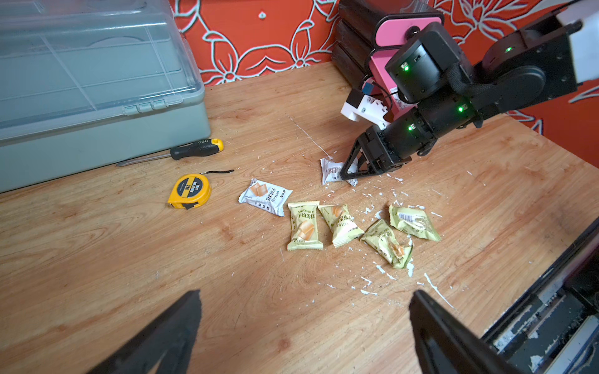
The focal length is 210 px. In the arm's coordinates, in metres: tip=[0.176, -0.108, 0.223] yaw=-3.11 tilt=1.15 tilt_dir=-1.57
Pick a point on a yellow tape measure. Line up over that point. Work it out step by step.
Yellow tape measure: pixel (192, 189)
Where the gripper would land: (291, 338)
Error right in the image ≈ -0.173 m
Error up in the image ≈ 0.194 m
Image right, in the arm's axes = (cos(yaw), sin(yaw)) = (cos(-3.11), sin(-3.11)) = (-1.000, -0.032)
Image up, in the arm's axes = (-sin(yaw), cos(yaw)) = (0.032, -1.000)
Move = error right × image right + error up × image up = -0.173 × (-1.000, -0.032) + 0.194 × (0.032, -1.000) = (0.179, -0.188) m
Goal = tip + move = (0.176, -0.108) + (0.179, -0.188) = (0.355, -0.296) m
Distance to move = √(0.179² + (-0.188)²) = 0.260 m
Lined up before moving (within 0.02 m)? 0.260 ≥ 0.02, so no
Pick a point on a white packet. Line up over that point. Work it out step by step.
White packet: pixel (263, 195)
Where the gripper would land: (291, 338)
Error right in the image ≈ -0.052 m
Error up in the image ≈ 0.185 m
Image right, in the arm's axes = (cos(yaw), sin(yaw)) = (cos(-3.11), sin(-3.11)) = (-1.000, -0.032)
Image up, in the arm's axes = (-sin(yaw), cos(yaw)) = (0.032, -1.000)
Move = error right × image right + error up × image up = -0.052 × (-1.000, -0.032) + 0.185 × (0.032, -1.000) = (0.058, -0.183) m
Goal = tip + move = (0.176, -0.108) + (0.058, -0.183) = (0.234, -0.291) m
Distance to move = √(0.058² + (-0.183)²) = 0.192 m
Lined up before moving (within 0.02 m)? 0.192 ≥ 0.02, so no
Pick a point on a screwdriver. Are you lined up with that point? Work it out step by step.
Screwdriver: pixel (204, 147)
Where the gripper would land: (291, 338)
Error right in the image ≈ -0.176 m
Error up in the image ≈ 0.286 m
Image right, in the arm's axes = (cos(yaw), sin(yaw)) = (cos(-3.11), sin(-3.11)) = (-1.000, -0.032)
Image up, in the arm's axes = (-sin(yaw), cos(yaw)) = (0.032, -1.000)
Move = error right × image right + error up × image up = -0.176 × (-1.000, -0.032) + 0.286 × (0.032, -1.000) = (0.185, -0.280) m
Goal = tip + move = (0.176, -0.108) + (0.185, -0.280) = (0.361, -0.388) m
Distance to move = √(0.185² + (-0.280)²) = 0.336 m
Lined up (within 0.02 m)? 0.336 ≥ 0.02, so no
